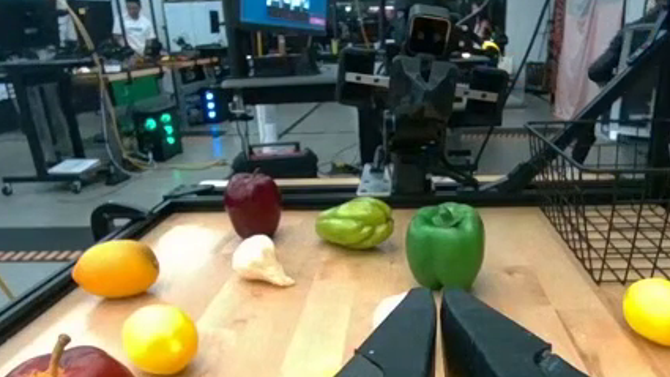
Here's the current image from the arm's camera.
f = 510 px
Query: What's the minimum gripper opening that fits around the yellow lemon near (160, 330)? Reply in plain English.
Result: It measures about 5.7 cm.
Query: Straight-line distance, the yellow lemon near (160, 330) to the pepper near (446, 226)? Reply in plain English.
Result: The distance is about 26.1 cm.
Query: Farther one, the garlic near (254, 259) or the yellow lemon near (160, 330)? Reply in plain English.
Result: The garlic is the farther one.
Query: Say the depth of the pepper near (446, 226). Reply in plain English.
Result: The camera is 48.5 cm from the pepper near (446, 226).
